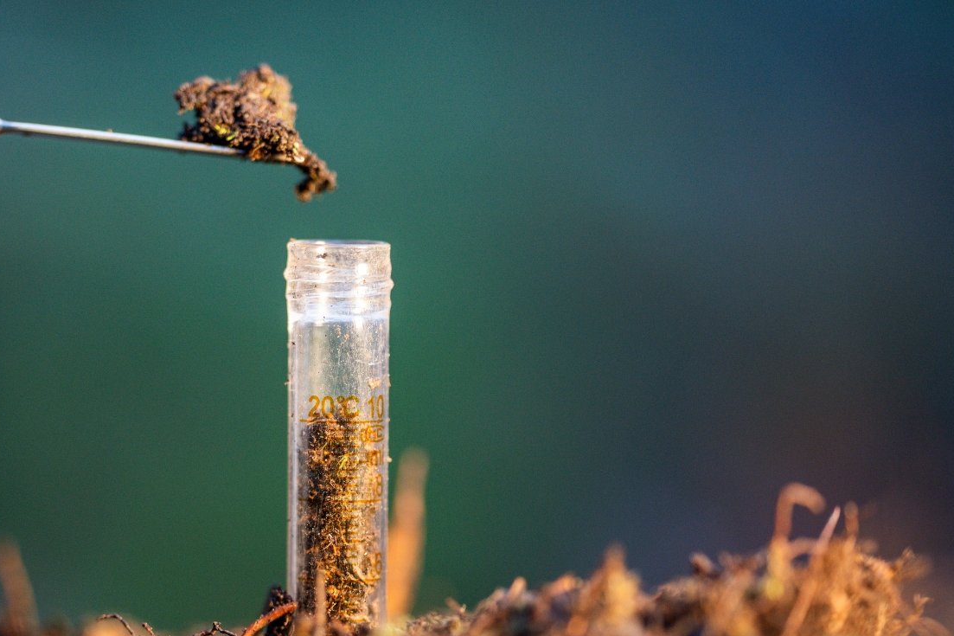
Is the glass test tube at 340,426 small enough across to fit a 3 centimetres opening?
yes
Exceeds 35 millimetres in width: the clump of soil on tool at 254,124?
no
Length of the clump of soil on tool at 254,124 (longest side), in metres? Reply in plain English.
A ruler laid along the clump of soil on tool at 254,124 would read about 0.031 metres.
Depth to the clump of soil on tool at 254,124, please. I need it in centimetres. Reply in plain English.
The clump of soil on tool at 254,124 is at a depth of 23.4 centimetres.
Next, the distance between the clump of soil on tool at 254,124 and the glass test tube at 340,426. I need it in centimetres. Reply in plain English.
The segment joining the clump of soil on tool at 254,124 and the glass test tube at 340,426 has a length of 5.6 centimetres.
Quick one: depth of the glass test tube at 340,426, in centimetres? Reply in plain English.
Along the camera's viewing axis, the glass test tube at 340,426 is 22.0 centimetres out.
